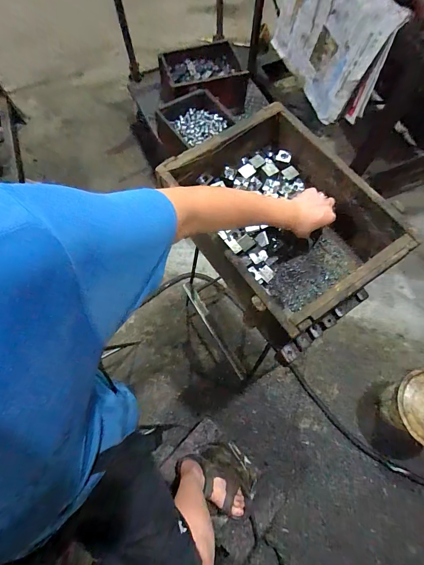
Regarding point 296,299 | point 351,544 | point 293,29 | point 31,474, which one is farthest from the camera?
point 293,29

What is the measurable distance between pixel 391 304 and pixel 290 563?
3.575ft

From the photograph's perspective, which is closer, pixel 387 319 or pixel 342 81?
pixel 342 81

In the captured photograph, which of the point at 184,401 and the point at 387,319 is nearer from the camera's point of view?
the point at 184,401

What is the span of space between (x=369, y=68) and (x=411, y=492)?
1.532 metres

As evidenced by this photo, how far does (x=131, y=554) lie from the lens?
1.547 feet

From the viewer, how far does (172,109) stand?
1.322 meters

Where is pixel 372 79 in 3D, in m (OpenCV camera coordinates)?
(0.561, -0.708, 1.080)

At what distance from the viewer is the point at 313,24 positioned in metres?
1.234

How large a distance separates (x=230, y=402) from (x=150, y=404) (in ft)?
1.060

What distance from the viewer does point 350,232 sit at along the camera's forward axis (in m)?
0.633

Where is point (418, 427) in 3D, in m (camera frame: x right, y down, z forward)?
(0.651, 0.459, 0.927)

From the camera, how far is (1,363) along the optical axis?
189 mm

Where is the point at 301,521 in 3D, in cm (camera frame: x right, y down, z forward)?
(32.4, 86.7, 104.5)

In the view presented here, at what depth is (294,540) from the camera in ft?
3.344

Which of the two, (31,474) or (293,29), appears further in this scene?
(293,29)

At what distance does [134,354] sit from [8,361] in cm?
108.2

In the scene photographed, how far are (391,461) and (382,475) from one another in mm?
63

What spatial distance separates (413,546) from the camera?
1.014 meters

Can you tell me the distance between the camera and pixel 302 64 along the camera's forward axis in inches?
53.59

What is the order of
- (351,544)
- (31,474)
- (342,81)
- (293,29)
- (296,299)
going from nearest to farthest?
(31,474) < (296,299) < (351,544) < (342,81) < (293,29)

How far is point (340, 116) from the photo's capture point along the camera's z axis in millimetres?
1250

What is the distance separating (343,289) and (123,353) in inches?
38.58
